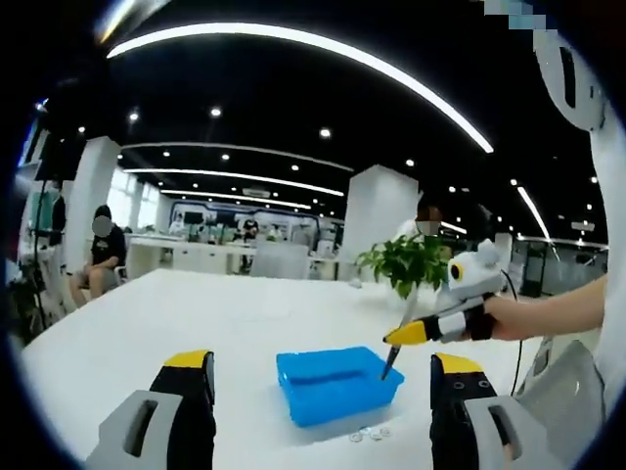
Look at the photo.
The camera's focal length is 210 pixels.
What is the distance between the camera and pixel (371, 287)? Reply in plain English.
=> 123 cm or so.
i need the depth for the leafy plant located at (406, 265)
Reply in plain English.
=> About 69 cm from the camera.
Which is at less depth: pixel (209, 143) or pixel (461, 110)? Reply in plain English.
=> Pretty sure it's pixel (461, 110).
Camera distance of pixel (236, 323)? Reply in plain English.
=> 49 cm, roughly.
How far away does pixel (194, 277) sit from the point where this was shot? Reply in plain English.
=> About 87 cm.
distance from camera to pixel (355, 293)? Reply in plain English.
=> Maybe 105 cm.
